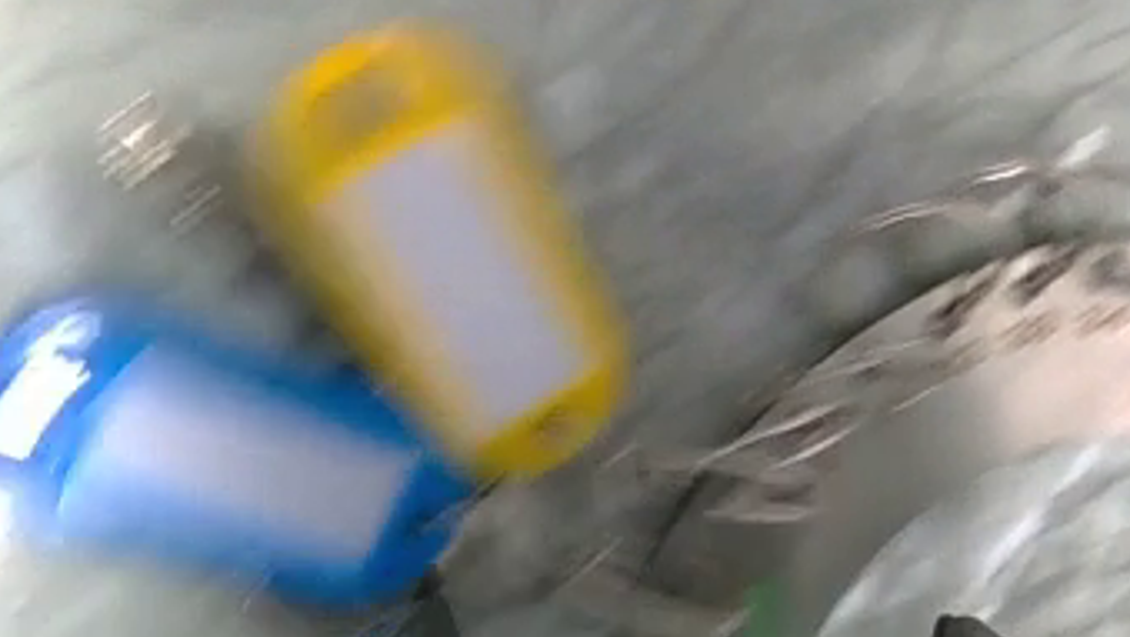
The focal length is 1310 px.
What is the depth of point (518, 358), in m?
0.138
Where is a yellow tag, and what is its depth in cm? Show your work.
Position in the image: (405, 201)
Opposite edges: (313, 65), (595, 433)
Apparent size = √((595 − 313)² + (433 − 65)²) = 464 px
True size ≈ 4.8 cm
Distance = focal length × true size ÷ apparent size = 1310 × 4.8 ÷ 464 = 13.6 cm
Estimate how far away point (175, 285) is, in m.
0.129
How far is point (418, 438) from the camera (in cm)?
13.9
